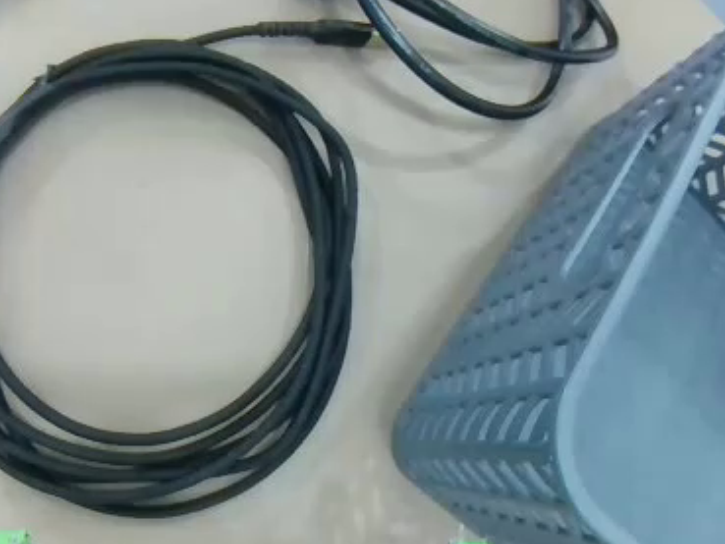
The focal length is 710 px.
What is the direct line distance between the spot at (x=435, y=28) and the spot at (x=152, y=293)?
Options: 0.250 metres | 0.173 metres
0.173 metres
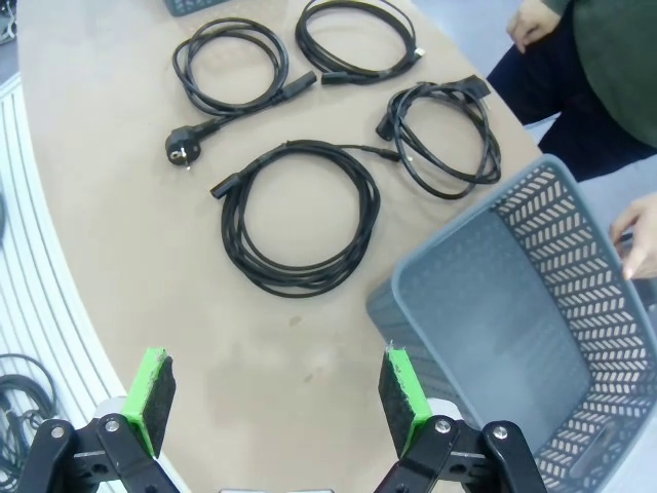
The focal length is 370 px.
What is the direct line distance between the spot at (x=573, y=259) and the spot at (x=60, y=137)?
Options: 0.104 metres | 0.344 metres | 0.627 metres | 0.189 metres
0.627 metres
